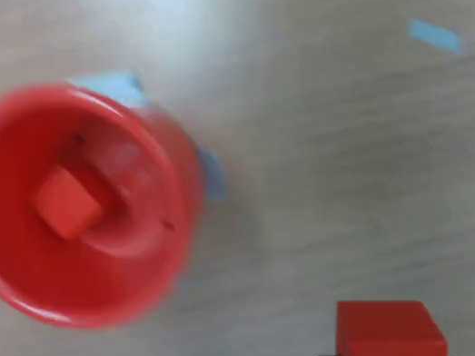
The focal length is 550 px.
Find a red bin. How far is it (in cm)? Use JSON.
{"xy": [94, 179], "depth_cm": 27.1}
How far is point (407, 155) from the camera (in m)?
0.274
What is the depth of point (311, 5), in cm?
26.3
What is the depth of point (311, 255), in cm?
29.0
